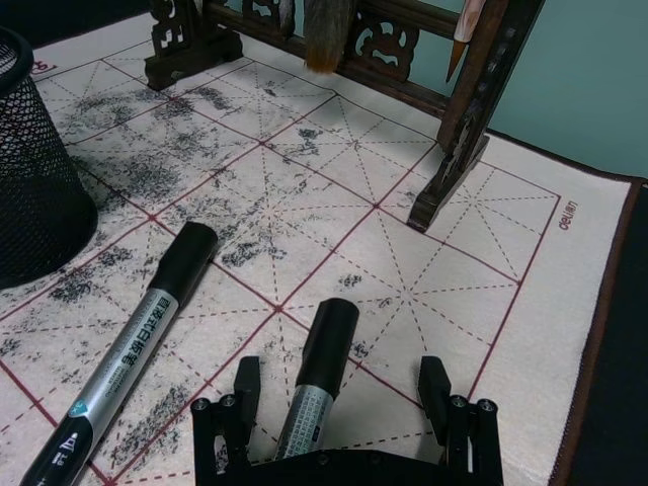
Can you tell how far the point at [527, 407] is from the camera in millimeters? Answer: About 182 millimeters.
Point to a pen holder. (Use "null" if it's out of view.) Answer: [30, 172]
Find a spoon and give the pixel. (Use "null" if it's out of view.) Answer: null
